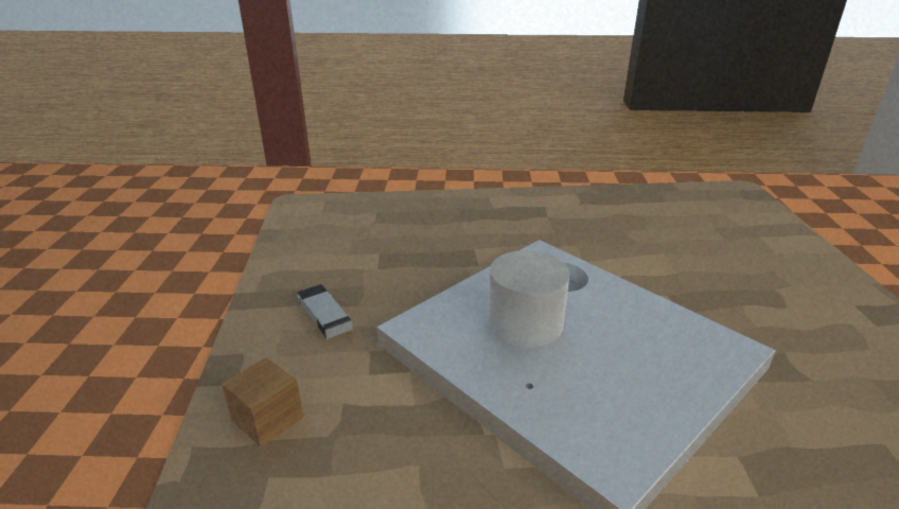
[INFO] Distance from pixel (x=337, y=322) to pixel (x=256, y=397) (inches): 3.6 inches
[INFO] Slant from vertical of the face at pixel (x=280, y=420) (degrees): 0°
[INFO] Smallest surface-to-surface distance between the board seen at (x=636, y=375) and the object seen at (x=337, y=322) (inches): 0.9 inches
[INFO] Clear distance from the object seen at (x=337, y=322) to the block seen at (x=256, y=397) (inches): 2.1 inches
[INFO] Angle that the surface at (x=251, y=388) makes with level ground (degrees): 0°
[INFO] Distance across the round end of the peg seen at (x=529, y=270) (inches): 1.9 inches
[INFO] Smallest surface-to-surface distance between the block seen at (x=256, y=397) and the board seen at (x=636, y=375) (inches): 2.6 inches
